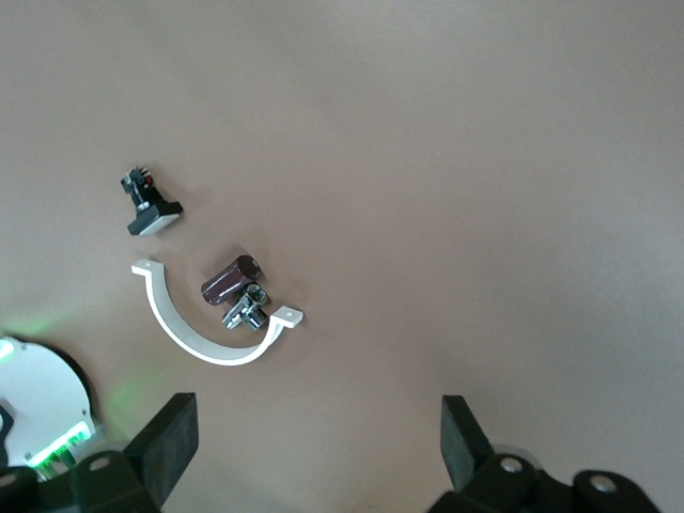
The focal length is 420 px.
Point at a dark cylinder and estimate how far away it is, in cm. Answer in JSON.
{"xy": [230, 280], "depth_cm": 41.4}
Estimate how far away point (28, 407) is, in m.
0.524
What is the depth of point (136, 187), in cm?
42.0
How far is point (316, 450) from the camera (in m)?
0.500
